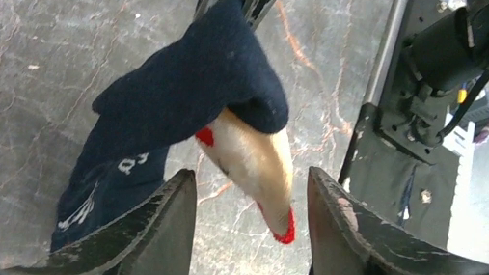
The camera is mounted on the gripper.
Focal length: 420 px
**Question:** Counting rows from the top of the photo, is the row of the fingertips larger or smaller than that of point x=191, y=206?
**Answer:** smaller

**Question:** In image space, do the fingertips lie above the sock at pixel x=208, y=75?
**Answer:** no

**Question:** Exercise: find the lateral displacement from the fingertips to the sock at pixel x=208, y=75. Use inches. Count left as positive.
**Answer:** 0.4

